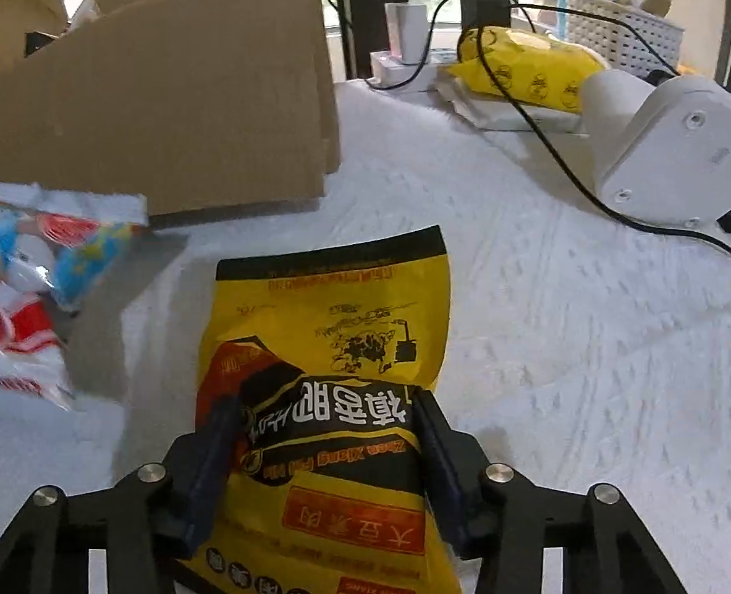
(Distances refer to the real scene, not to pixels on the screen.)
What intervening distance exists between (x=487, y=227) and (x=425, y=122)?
12.6cm

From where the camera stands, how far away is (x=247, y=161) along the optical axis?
6.28 inches

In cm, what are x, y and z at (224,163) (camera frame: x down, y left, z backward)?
(-6.2, 6.3, -15.8)

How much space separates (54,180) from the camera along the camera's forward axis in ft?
0.478

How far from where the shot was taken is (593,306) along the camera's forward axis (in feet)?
0.483

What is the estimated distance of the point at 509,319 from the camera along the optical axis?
147 millimetres

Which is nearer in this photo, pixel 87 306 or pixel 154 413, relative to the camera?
pixel 154 413

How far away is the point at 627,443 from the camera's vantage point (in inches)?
4.25

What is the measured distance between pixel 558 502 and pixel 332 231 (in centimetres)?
15.4

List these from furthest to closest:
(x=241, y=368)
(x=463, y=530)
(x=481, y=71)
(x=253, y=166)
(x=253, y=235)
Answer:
(x=481, y=71) → (x=253, y=235) → (x=253, y=166) → (x=241, y=368) → (x=463, y=530)

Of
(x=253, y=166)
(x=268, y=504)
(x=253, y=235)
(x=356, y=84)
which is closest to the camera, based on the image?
(x=268, y=504)

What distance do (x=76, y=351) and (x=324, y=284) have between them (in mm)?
128

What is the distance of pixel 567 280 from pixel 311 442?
0.133 meters

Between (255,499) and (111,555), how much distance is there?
47 mm

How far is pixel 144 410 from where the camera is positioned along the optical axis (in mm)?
127

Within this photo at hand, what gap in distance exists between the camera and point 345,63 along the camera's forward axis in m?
0.367

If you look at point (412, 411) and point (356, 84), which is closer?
point (412, 411)

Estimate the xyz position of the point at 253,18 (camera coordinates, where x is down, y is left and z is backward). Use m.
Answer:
(-0.121, 0.045, -0.128)

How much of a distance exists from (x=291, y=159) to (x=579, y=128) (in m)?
0.222

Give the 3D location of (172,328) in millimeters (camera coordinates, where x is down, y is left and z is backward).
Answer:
(14, 85, -152)

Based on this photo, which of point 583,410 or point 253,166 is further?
point 253,166

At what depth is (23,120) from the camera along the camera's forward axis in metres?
0.125

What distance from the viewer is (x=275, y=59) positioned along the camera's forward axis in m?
0.138
